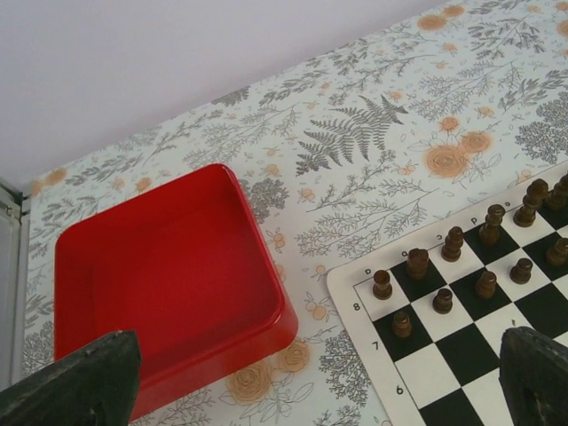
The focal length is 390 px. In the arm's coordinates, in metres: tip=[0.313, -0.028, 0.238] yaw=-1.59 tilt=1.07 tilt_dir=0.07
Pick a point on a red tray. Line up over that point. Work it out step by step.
Red tray: pixel (166, 274)
Going straight down, the gripper lands: below the picture
Error right in the picture ≈ -0.192 m
Error up in the picture ≈ 0.148 m
Picture right, in the arm's axes = (cos(yaw), sin(yaw)) = (cos(-1.59), sin(-1.59)) = (-0.019, -1.000)
Picture up, in the arm's axes = (-sin(yaw), cos(yaw)) = (1.000, -0.019)
Move = error right × picture right + error up × picture up = -0.192 × (-0.019, -1.000) + 0.148 × (1.000, -0.019) = (0.152, 0.189) m
Goal = tip + move = (0.313, -0.028) + (0.152, 0.189) = (0.465, 0.161) m
Length of the move = √(0.152² + 0.189²) = 0.243 m
Lined up before moving (within 0.02 m)? 0.243 ≥ 0.02, so no
